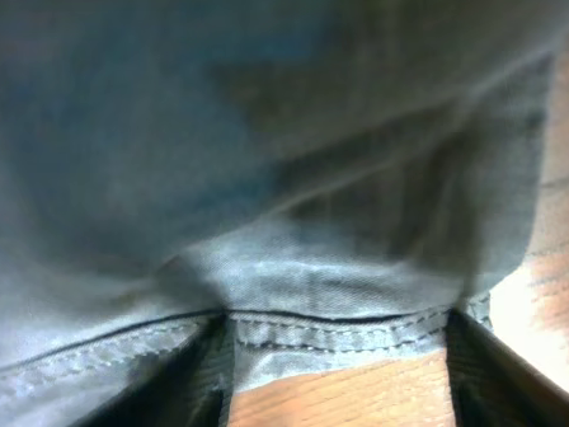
The gap between the jaw tips and the grey cloth near (238, 141) is about 5.3 cm.
